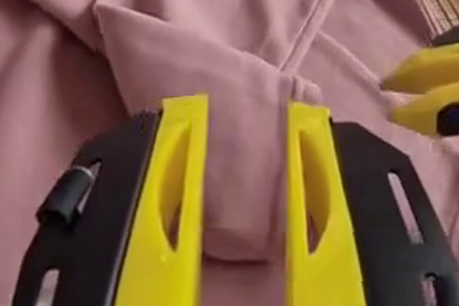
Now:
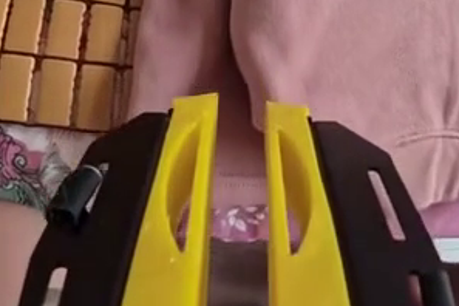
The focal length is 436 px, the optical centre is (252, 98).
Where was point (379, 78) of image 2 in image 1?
hidden
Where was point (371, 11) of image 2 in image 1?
hidden
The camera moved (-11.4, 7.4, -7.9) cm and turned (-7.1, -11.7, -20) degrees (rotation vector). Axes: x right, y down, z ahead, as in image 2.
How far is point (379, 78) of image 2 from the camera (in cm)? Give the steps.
Match in image 1: hidden, so can't triangulate
Estimated depth ≈ 30.8 cm
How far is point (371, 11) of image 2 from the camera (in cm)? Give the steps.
Match in image 1: hidden, so can't triangulate
Estimated depth ≈ 31.4 cm
